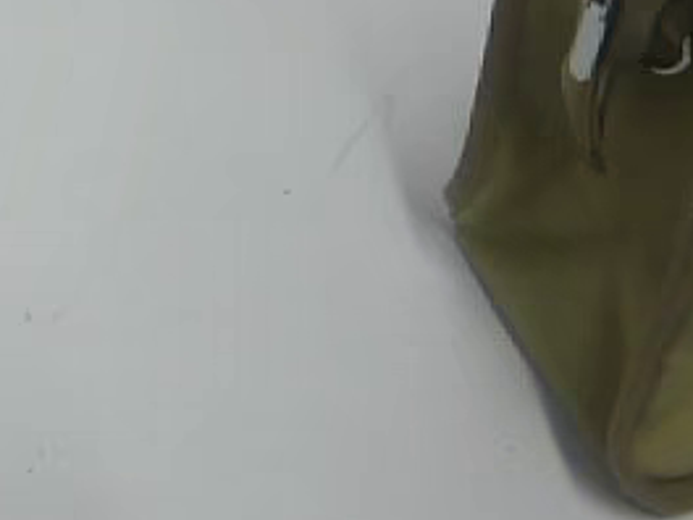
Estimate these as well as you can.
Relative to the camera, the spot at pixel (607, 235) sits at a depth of 43.5 cm.
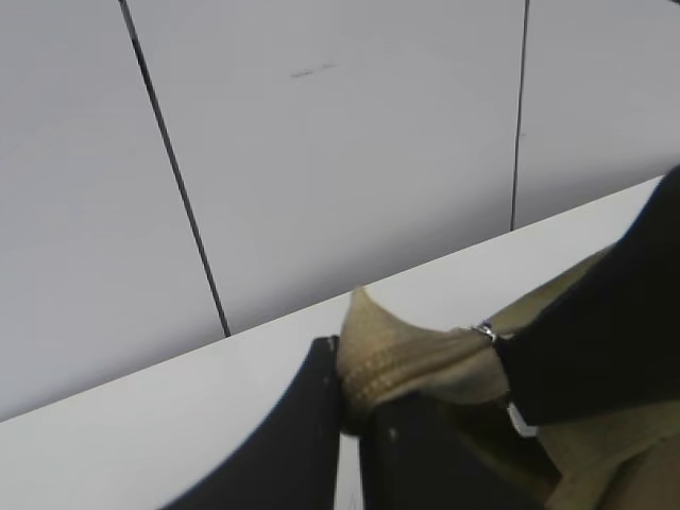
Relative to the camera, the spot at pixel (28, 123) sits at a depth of 38.3 cm.
